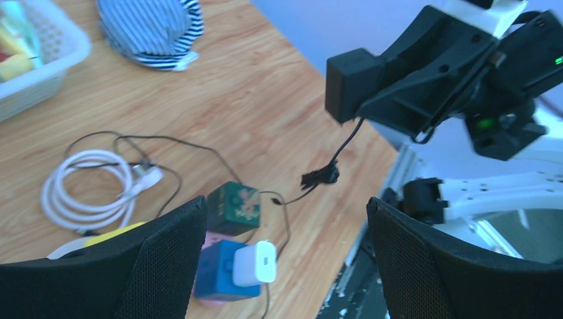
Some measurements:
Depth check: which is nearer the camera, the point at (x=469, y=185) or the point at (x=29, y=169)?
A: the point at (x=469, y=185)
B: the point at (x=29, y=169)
B
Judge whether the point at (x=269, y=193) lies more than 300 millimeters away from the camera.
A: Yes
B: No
A
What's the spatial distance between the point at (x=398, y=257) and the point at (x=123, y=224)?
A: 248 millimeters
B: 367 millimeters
B
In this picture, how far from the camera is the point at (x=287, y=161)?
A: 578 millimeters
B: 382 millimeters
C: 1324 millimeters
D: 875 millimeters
A
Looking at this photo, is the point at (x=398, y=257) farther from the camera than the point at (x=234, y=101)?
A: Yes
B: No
B
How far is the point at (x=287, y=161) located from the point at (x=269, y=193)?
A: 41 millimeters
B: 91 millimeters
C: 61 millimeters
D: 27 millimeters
B
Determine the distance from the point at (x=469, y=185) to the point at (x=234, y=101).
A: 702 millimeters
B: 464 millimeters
B
